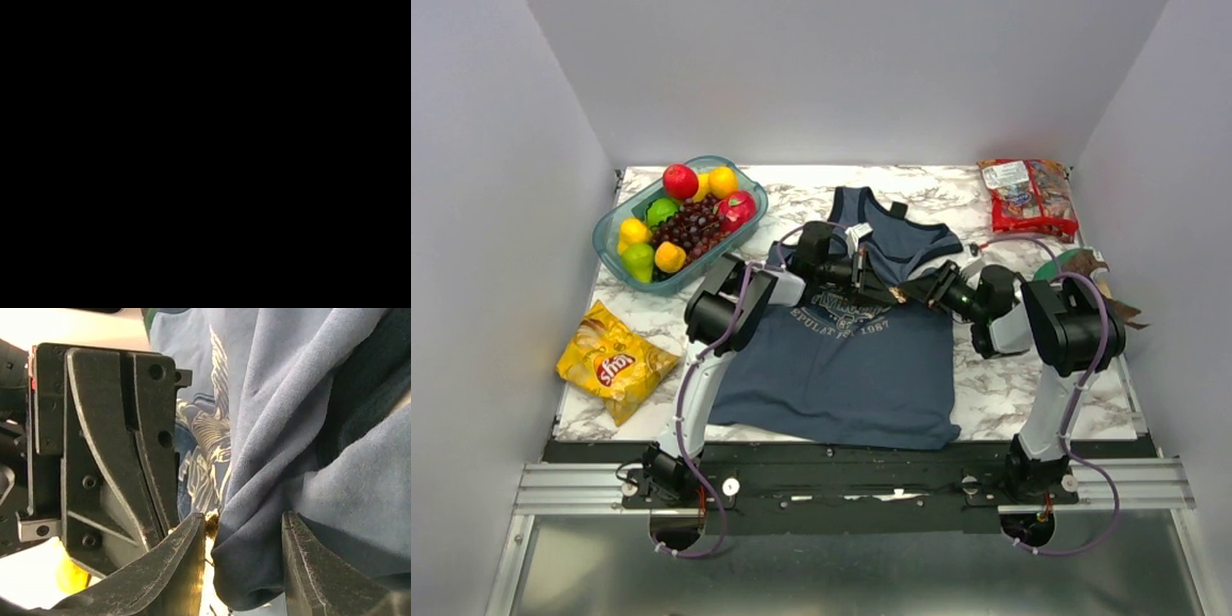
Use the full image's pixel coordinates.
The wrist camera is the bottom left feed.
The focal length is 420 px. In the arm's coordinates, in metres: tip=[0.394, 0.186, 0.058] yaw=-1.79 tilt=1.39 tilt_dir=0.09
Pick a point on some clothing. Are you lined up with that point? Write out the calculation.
Clothing: at (268, 540)
Going straight down, the gripper lands at: (243, 523)
Gap right in the picture ≈ 0.004 m
Gap up in the picture ≈ -0.006 m
Picture right, in the arm's axes = (cos(yaw), sin(yaw)) = (cos(-1.79), sin(-1.79)) = (-0.217, -0.976)
Picture up, in the arm's axes = (-sin(yaw), cos(yaw)) = (0.976, -0.217)
Move = gap right × picture right + gap up × picture up = 0.004 × (-0.217, -0.976) + (-0.006) × (0.976, -0.217) = (-0.007, -0.003) m
New position = tip + move = (0.394, 0.186) + (-0.007, -0.003) = (0.387, 0.183) m
Distance to move = √((-0.007)² + (-0.003)²) = 0.008 m
Lined up (within 0.02 m)? 0.008 < 0.02, so yes
